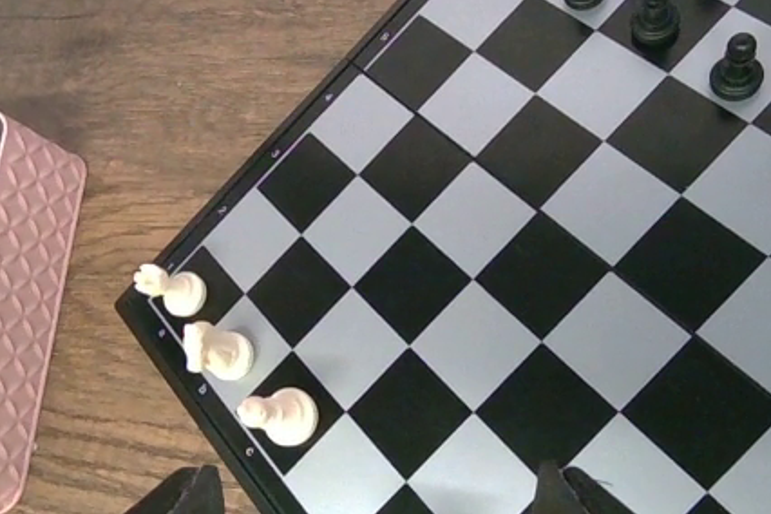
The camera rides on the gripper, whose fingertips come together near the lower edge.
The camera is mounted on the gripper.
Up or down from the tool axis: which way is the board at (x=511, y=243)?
down

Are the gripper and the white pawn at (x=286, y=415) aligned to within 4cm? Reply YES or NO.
NO

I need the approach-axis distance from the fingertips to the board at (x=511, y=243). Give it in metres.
0.149m

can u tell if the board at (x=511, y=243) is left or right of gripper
right

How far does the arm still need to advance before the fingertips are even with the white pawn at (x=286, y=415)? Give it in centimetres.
12.1cm

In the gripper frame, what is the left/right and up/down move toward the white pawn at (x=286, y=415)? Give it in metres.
left by 0.030m, down by 0.078m

